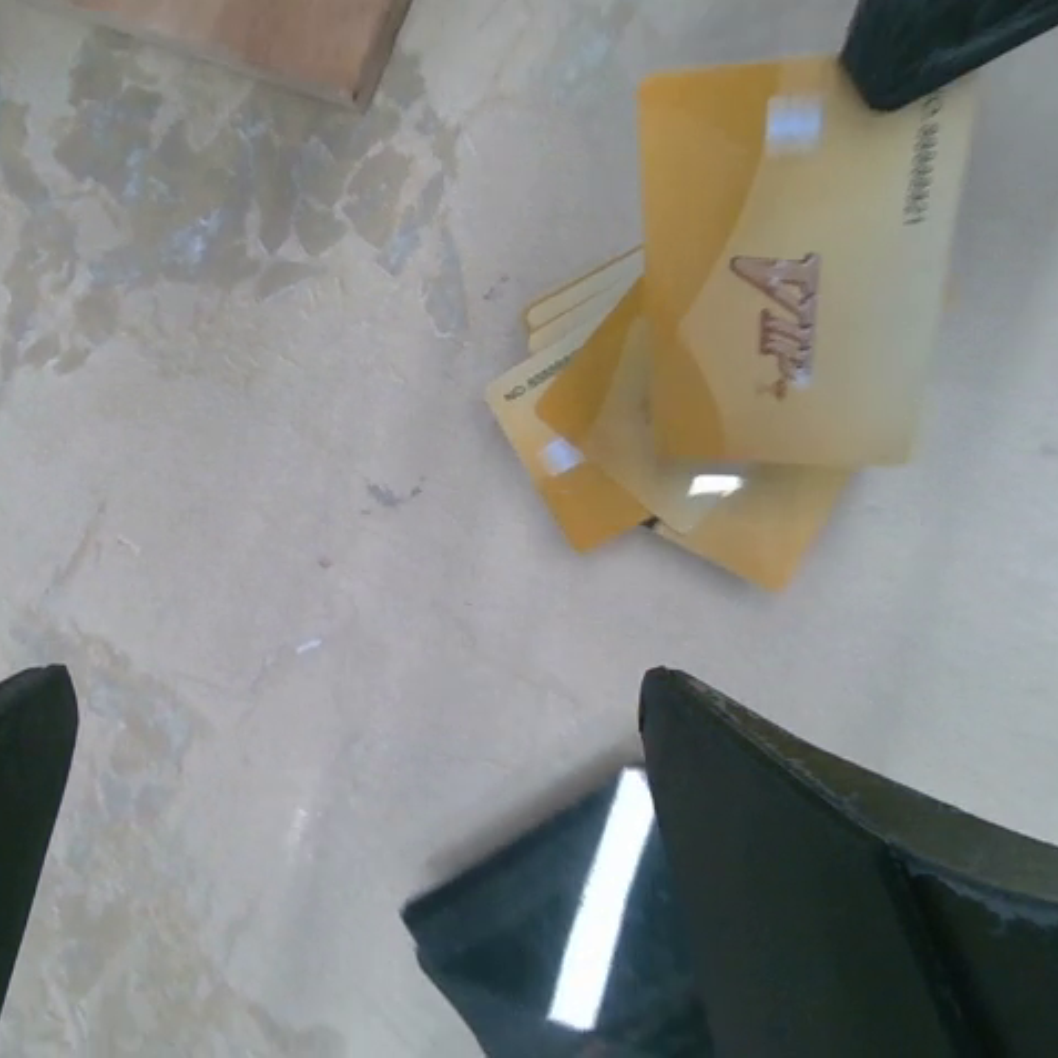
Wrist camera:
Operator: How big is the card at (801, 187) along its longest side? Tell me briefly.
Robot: Estimated 0.075 m.
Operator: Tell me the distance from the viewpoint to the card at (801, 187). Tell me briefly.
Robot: It's about 0.166 m away.
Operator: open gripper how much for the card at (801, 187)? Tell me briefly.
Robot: Just about 0.053 m.
